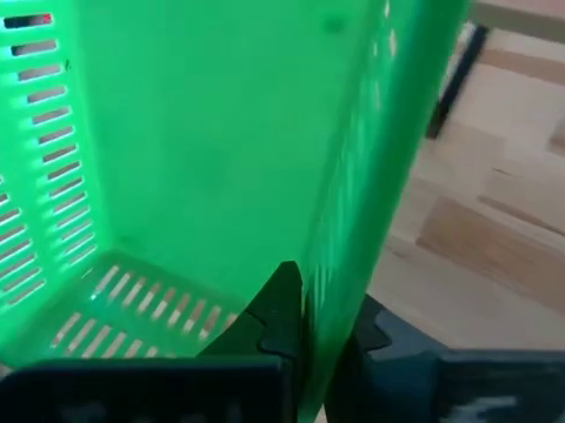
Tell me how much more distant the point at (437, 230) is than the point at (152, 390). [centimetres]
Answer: 22.7 centimetres
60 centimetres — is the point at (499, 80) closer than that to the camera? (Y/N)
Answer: Y
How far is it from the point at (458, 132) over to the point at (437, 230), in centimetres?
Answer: 7.0 centimetres
